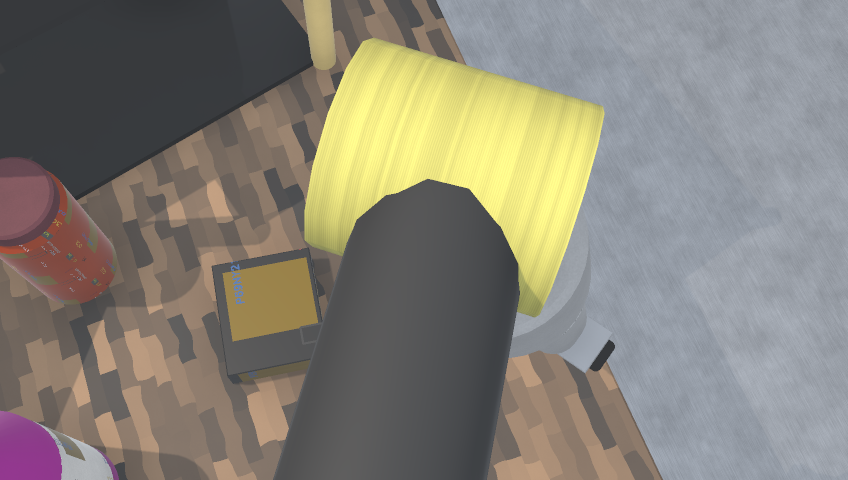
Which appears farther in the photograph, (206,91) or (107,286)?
(206,91)

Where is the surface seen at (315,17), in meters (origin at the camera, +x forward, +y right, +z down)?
(0.671, -0.082, -0.169)

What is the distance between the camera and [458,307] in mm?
210

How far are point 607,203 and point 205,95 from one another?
2.927ft

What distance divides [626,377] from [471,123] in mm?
1202

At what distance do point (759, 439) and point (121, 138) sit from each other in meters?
1.056

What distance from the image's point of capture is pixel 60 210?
1.838ft

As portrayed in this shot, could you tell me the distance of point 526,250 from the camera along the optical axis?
0.229 m

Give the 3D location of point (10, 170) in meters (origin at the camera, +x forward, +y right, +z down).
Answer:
(0.550, -0.257, -0.043)

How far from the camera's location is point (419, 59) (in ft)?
0.795

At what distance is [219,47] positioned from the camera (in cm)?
73.8

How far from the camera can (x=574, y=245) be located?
1.041ft

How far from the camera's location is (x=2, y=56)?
726mm

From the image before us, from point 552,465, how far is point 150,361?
0.302 meters

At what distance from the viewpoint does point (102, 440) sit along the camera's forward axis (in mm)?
628

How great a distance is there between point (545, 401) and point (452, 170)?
1.486 ft

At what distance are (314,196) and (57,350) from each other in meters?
0.488

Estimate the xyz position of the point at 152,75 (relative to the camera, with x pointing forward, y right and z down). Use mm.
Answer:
(726, -222, -135)

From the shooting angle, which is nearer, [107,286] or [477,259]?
[477,259]

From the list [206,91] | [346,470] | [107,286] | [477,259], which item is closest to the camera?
[346,470]

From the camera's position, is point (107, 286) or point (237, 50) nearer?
point (107, 286)

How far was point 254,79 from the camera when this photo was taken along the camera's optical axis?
0.728 metres

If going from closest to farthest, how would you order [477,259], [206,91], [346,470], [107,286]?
[346,470]
[477,259]
[107,286]
[206,91]
